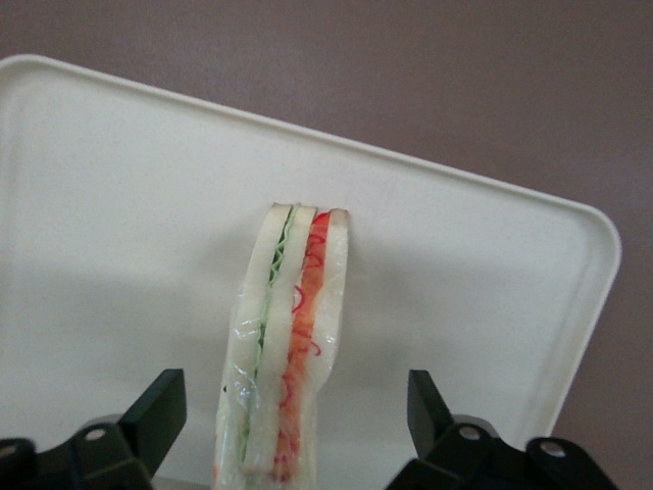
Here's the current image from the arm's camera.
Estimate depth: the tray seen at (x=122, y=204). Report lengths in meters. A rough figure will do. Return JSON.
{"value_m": 0.23}

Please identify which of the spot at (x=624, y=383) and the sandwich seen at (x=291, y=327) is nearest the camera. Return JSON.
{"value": "sandwich seen at (x=291, y=327)"}

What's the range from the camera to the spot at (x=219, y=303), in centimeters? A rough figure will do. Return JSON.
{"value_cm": 25}

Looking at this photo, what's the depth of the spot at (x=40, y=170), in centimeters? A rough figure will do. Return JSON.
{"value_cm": 23}

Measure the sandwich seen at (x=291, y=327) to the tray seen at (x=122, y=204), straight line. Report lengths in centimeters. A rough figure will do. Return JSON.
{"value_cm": 14}

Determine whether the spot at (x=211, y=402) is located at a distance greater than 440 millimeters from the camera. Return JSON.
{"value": false}

